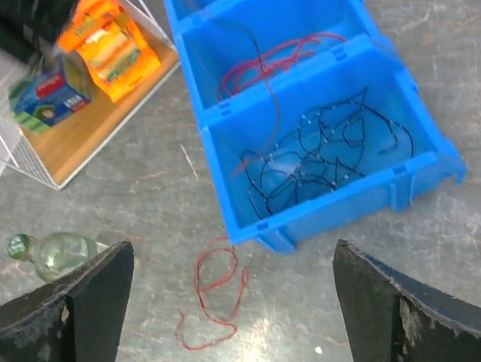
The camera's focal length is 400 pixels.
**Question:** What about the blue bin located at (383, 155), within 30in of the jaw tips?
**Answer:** yes

